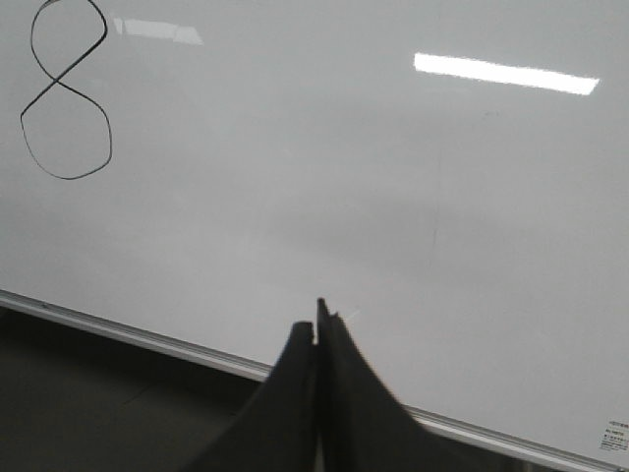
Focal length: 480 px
Which of the point at (x=119, y=270) and the point at (x=575, y=194) is at the greater distance from the camera?
The point at (x=119, y=270).

Depth estimate for the point at (x=523, y=25), please. No need to be exact.
~0.33 m.

What's the depth to the point at (x=596, y=65)? No need to be exact.
~0.32 m.

The point at (x=196, y=49) is how far from the camera? No need to be exact.
~0.39 m.

Distance of the point at (x=359, y=310) from the lens? No need to be exact.
~0.42 m.

Give me the range from the camera to the point at (x=536, y=329). No need to be exact.
~0.38 m.

how far is it the point at (x=575, y=194) to the point at (x=359, y=310)
No need to be exact.
~0.19 m.

The point at (x=523, y=25) from the point at (x=196, y=49), distance? No need to be exact.
~0.24 m.

